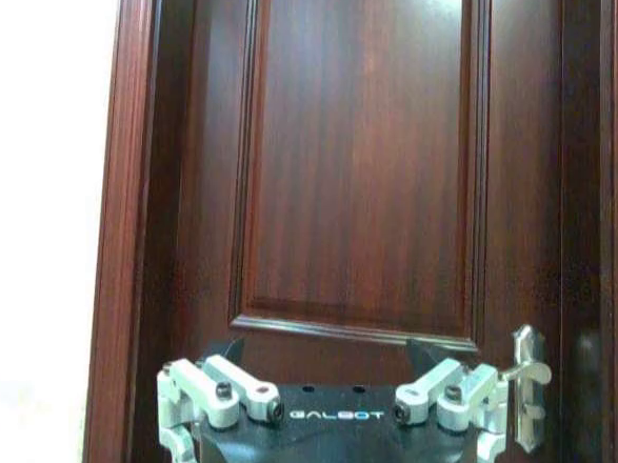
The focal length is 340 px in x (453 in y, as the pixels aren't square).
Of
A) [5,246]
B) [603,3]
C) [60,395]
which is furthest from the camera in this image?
[5,246]

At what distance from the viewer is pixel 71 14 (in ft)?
2.152

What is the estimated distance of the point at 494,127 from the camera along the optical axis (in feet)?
1.912

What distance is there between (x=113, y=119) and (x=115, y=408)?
14.27 inches

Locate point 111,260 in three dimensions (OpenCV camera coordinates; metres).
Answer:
(-0.329, 0.036, 0.566)

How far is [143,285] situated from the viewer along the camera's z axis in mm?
576

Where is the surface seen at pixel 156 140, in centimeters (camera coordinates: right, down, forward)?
(-26.7, -12.0, 59.8)

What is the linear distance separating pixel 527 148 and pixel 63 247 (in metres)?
0.825

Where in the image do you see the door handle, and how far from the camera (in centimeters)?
(527,397), 53.3 centimeters

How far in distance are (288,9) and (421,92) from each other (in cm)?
28.3

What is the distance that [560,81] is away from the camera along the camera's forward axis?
1.857 feet

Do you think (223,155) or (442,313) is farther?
(223,155)

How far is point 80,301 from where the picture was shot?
1.986 ft

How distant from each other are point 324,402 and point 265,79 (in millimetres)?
604

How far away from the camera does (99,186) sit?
24.28 inches

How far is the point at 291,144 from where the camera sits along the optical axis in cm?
64.8

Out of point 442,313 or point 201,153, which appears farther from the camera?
point 201,153

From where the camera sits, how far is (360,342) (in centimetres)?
59.7
